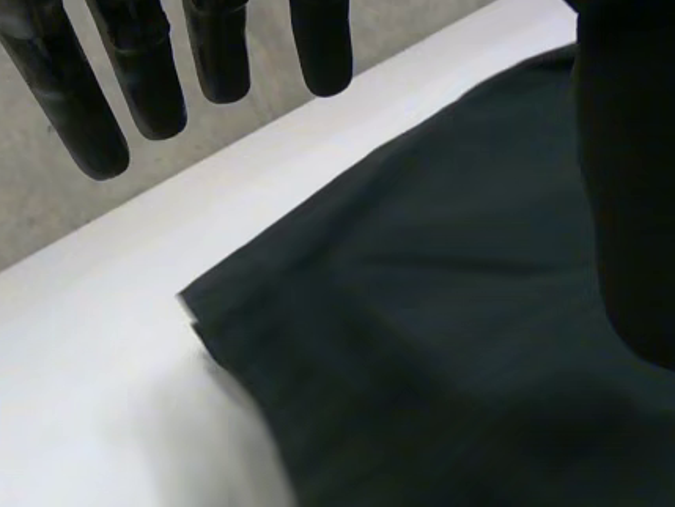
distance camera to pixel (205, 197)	57.7 centimeters.
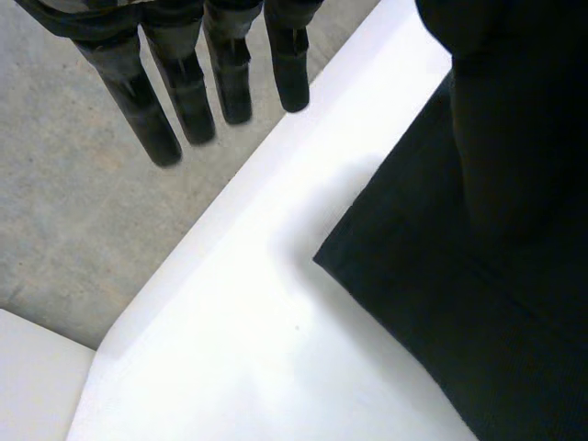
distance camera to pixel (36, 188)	47.6 centimeters.
